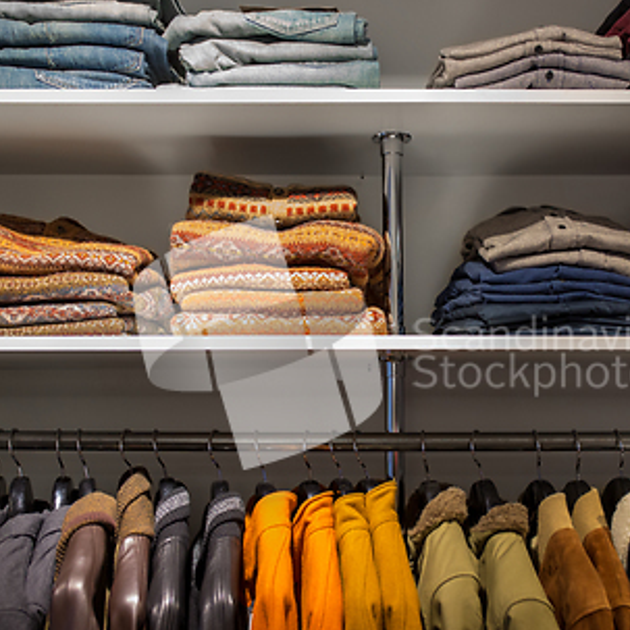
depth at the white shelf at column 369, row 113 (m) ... 1.44
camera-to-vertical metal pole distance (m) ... 1.53
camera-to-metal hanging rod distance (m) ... 1.52
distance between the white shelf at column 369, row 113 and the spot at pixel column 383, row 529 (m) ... 0.59
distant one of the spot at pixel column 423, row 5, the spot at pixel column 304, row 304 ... spot at pixel column 423, row 5
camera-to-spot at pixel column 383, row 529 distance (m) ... 1.35
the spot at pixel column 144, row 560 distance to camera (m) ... 1.29
